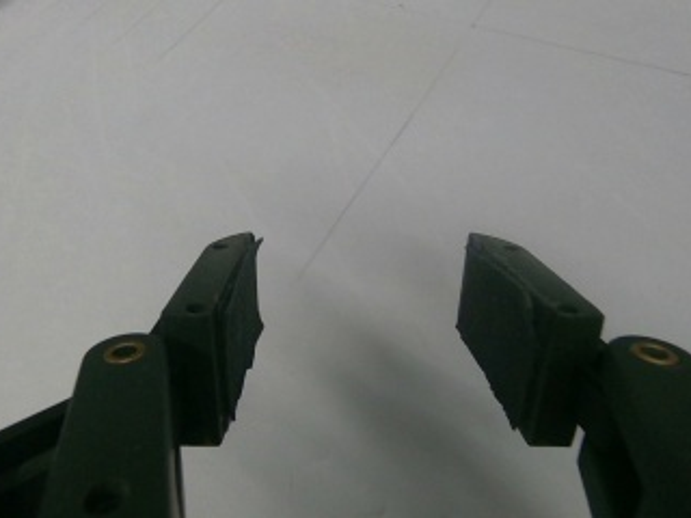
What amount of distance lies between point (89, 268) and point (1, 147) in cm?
8.4

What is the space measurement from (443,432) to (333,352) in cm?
3.6

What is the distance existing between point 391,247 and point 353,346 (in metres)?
0.034

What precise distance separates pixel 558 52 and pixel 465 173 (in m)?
0.073

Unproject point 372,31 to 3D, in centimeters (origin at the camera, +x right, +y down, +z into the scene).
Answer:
(1.2, -9.9, 20.5)

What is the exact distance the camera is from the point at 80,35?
0.225 metres

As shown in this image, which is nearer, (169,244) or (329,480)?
(329,480)

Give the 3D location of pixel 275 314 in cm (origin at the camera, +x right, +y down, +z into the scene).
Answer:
(-2.1, 1.7, 14.1)

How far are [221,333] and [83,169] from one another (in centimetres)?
14.1

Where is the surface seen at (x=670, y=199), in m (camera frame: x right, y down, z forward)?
(0.100, -0.018, 0.149)

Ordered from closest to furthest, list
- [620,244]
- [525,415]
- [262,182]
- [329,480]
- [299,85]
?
[525,415], [329,480], [620,244], [262,182], [299,85]

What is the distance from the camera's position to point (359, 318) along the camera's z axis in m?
0.137

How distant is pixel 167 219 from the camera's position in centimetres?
16.2

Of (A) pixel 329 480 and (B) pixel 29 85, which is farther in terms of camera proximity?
(B) pixel 29 85

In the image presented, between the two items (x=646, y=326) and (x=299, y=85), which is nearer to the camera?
(x=646, y=326)

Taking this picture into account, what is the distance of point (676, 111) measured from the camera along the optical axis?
16.6 cm

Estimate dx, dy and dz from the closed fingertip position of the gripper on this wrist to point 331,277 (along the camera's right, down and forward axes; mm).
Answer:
(-8, -1, 32)

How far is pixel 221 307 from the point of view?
76mm

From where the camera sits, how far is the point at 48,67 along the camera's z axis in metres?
0.214

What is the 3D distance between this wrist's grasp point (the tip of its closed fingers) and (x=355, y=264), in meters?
0.034

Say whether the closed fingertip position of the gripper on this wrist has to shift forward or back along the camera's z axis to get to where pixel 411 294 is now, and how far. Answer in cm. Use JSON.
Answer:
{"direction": "forward", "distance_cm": 2.7}

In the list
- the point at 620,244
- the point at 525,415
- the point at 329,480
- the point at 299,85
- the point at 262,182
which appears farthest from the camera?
the point at 299,85

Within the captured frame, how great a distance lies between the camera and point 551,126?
0.551 ft

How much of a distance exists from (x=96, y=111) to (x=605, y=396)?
0.209 metres

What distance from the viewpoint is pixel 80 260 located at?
0.157 m

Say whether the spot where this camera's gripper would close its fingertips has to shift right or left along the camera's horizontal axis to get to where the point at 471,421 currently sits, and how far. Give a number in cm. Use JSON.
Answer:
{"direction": "right", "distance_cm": 2.8}

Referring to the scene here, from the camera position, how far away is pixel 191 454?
4.80 inches
